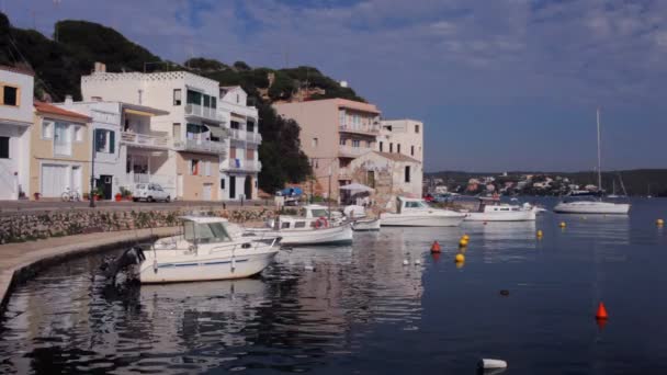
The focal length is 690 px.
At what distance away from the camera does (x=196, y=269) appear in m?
24.8

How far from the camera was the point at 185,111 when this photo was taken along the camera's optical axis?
60031mm

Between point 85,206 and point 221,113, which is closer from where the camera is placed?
point 85,206

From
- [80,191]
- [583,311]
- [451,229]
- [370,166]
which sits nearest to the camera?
[583,311]

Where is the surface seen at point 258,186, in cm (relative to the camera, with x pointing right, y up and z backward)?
(-827, 6, -7600)

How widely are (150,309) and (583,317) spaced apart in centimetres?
1260

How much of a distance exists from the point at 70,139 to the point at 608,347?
1615 inches

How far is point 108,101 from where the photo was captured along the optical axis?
5656 cm

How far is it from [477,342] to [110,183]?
4149cm

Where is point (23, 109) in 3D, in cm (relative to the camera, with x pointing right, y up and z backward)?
(-1935, 490, -4312)

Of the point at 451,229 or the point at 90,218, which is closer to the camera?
the point at 90,218

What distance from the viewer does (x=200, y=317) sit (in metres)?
19.2

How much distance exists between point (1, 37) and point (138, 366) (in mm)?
63353

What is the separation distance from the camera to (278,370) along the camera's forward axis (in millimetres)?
13961

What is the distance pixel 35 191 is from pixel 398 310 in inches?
1310

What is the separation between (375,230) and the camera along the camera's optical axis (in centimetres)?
5481

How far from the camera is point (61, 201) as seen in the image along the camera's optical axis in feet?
149

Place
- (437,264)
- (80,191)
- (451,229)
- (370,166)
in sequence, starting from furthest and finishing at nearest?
(370,166) → (451,229) → (80,191) → (437,264)

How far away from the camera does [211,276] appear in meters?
25.2

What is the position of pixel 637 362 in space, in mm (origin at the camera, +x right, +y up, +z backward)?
(6687, -3844, -15172)

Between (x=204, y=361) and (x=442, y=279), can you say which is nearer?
(x=204, y=361)

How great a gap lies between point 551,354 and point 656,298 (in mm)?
10020

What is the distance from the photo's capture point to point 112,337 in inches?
647
